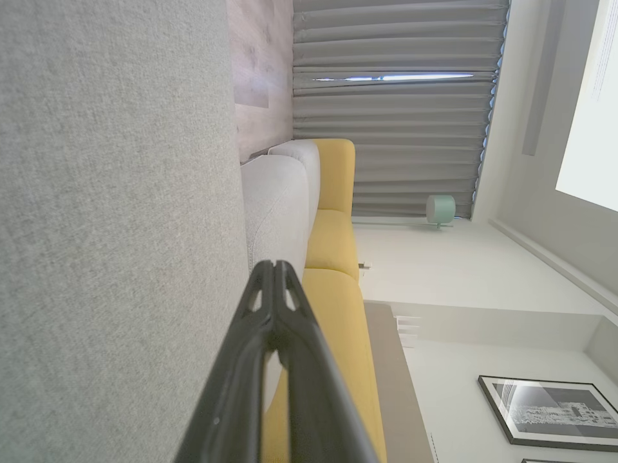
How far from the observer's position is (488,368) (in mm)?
1899

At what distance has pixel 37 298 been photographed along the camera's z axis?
10.2 cm

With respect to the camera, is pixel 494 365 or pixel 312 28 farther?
pixel 312 28

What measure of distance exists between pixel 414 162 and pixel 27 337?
3.775 meters

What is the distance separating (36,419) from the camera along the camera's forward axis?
0.101 meters

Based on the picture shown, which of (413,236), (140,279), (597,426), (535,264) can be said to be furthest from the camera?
(413,236)

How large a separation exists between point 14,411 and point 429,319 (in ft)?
7.249

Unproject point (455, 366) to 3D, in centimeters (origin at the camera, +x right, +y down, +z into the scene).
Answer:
(85.2, 79.2, 190.4)

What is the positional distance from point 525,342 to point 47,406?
251.7 centimetres

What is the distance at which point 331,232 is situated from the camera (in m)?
2.308

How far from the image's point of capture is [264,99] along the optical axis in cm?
207.2

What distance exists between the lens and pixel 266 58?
2.068 metres

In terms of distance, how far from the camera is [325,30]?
320.7 centimetres

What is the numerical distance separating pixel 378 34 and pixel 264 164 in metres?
2.674

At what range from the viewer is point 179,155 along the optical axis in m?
0.203

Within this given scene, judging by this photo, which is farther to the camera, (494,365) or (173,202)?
(494,365)

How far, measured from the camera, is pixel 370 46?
3.238 metres

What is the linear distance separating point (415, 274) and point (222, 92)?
2.334m

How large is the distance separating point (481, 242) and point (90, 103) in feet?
11.214

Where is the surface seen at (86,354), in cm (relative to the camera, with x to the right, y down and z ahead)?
(-9.8, 5.5, 12.5)

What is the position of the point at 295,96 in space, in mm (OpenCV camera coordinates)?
(-149, -1442, 3415)

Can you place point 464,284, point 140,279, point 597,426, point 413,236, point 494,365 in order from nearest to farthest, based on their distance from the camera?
point 140,279, point 597,426, point 494,365, point 464,284, point 413,236
